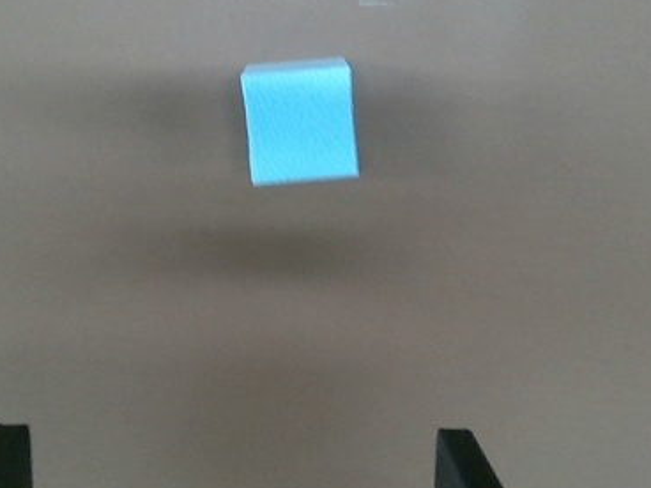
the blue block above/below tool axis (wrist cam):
9 cm up
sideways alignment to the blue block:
2 cm to the right
